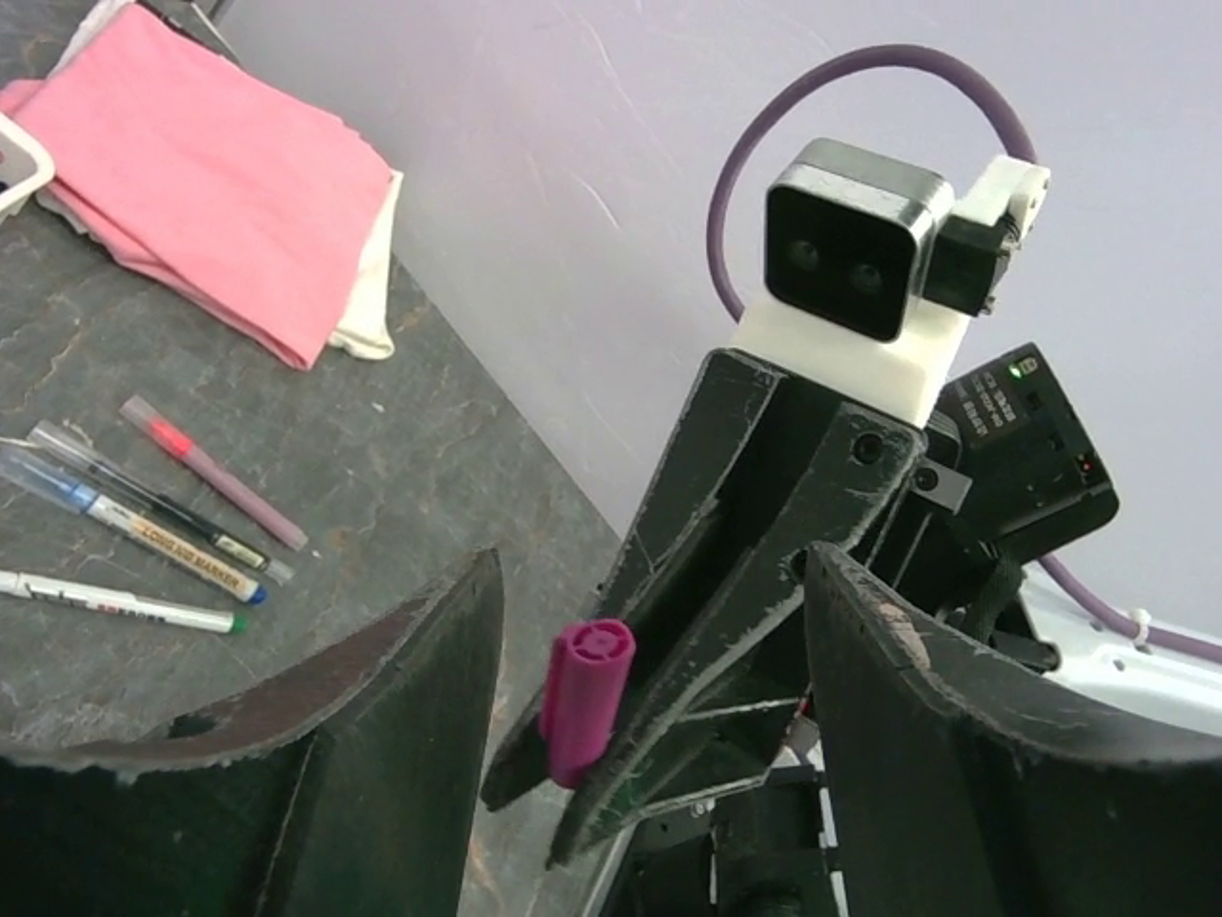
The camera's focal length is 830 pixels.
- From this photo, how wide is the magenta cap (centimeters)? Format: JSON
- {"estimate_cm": 1.4}
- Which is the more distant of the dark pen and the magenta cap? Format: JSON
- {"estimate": "dark pen"}
